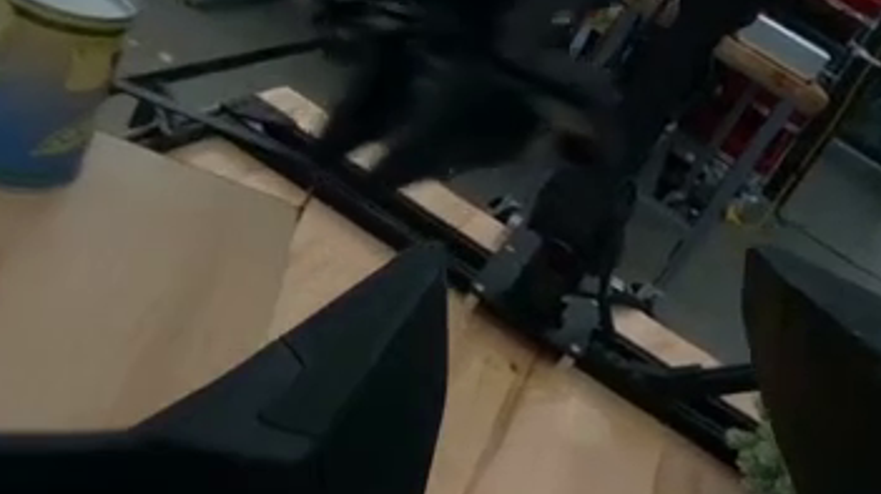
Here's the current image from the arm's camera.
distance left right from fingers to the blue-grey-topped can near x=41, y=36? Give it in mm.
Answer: Roughly 227 mm left.
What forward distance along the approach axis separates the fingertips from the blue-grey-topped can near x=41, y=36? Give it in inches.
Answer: I'd say 9.8 in.
